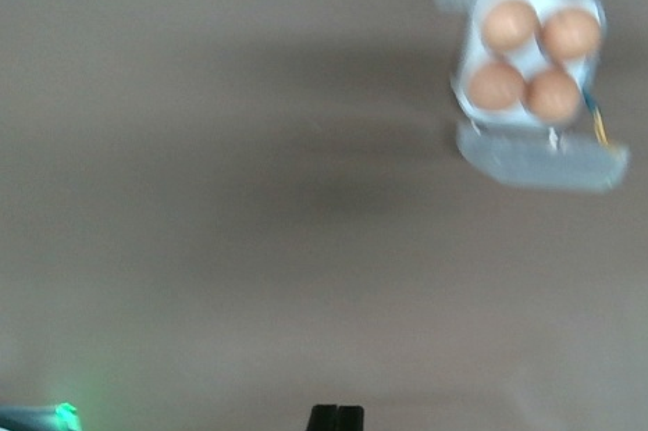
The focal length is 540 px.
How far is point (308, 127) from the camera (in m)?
0.453
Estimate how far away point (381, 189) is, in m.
0.491
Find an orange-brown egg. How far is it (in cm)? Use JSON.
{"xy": [495, 88], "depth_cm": 40.5}
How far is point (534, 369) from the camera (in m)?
0.634
